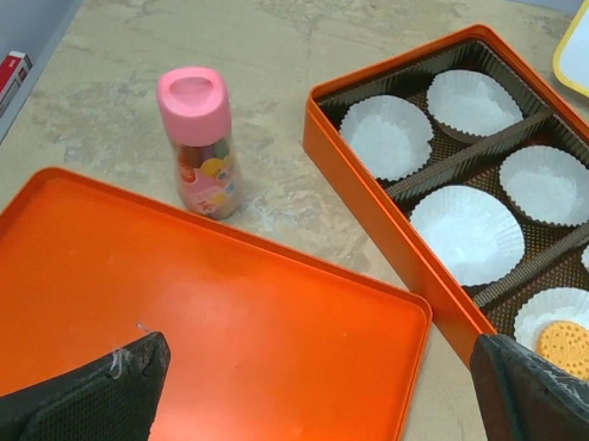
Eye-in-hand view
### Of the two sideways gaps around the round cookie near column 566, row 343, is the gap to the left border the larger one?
yes

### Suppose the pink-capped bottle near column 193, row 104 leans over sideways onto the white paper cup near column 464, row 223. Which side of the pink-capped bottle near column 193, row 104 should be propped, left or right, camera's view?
right

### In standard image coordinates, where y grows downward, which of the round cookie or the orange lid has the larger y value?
the round cookie

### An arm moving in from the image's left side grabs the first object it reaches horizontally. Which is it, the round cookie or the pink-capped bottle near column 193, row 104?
the pink-capped bottle

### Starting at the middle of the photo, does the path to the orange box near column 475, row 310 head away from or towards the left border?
away from

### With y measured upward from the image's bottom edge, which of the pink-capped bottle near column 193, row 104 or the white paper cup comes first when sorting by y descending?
the pink-capped bottle

